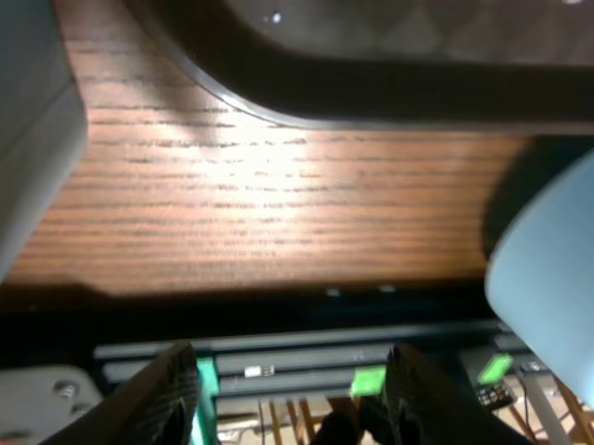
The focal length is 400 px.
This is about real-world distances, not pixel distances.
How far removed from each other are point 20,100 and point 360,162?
92 mm

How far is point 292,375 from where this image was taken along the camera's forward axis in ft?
0.600

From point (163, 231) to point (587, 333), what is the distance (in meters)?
0.135

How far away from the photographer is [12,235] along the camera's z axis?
7.6 centimetres

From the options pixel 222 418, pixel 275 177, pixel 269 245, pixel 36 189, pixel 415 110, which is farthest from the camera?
pixel 222 418

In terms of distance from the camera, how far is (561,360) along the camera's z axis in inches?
5.00

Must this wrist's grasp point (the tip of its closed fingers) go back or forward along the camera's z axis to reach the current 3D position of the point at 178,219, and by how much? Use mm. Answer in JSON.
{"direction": "forward", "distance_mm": 41}

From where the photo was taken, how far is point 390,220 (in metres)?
0.149

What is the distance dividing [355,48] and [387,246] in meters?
0.080

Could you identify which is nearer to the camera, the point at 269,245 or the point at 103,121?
the point at 103,121

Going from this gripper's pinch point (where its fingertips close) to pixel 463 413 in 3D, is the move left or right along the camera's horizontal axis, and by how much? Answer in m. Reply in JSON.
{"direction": "right", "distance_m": 0.029}

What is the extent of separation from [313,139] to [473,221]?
75 millimetres

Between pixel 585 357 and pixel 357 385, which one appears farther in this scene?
pixel 357 385

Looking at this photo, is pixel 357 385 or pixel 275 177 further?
pixel 357 385

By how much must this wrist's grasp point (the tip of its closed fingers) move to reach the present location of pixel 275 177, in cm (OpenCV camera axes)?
(-0.4, -4.8, 3.4)

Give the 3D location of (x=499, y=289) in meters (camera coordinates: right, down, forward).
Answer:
(0.071, 0.024, 0.143)

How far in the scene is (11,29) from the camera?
2.90 inches

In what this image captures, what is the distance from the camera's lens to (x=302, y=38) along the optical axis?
0.331 ft

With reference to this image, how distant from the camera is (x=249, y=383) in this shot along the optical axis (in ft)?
0.594

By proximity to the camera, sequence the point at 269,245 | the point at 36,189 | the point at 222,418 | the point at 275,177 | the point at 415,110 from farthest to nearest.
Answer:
the point at 222,418
the point at 269,245
the point at 275,177
the point at 415,110
the point at 36,189

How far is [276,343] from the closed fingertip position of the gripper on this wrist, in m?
0.073

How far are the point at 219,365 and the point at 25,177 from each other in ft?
0.381

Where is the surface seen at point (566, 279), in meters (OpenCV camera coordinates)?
(0.079, 0.017, 0.119)

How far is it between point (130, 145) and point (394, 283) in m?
0.119

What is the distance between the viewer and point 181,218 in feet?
0.446

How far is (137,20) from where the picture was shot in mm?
85

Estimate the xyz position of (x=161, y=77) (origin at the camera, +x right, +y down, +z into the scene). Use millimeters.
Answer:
(-35, -38, 103)
